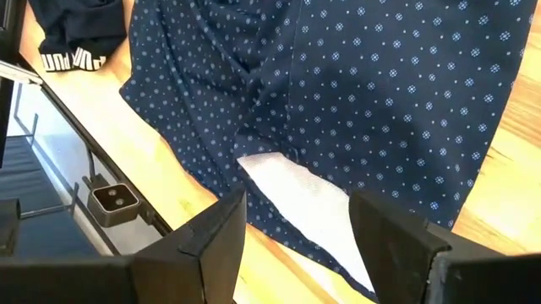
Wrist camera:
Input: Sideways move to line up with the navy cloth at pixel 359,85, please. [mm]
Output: Right 49 mm
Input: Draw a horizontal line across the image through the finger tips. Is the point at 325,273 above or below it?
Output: Below
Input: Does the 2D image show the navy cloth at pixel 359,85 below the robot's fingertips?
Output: No
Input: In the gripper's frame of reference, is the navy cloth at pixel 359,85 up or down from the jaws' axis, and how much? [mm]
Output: Up 32 mm
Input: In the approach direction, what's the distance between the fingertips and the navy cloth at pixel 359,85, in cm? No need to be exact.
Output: Approximately 10 cm
